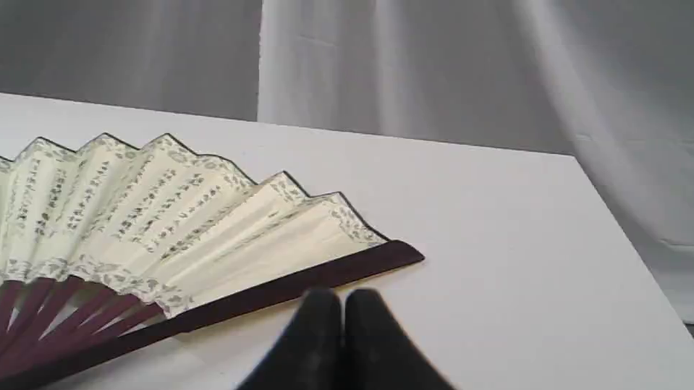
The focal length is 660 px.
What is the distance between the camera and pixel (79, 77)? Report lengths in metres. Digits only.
1.358

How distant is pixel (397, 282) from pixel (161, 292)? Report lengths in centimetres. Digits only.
16.4

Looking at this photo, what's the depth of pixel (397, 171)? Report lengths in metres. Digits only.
0.629

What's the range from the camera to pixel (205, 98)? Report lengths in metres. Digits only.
1.345

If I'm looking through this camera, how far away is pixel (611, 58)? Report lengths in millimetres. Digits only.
1299

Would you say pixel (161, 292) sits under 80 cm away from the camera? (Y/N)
Y

